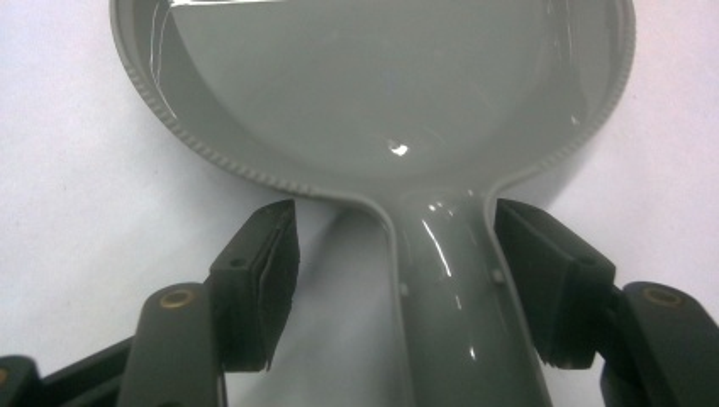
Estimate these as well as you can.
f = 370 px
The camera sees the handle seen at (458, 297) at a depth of 7 cm.
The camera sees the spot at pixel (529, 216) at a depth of 9 cm.
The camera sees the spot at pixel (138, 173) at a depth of 13 cm.
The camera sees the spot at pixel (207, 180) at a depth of 14 cm.
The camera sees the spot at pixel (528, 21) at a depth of 16 cm.
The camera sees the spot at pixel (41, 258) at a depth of 12 cm.
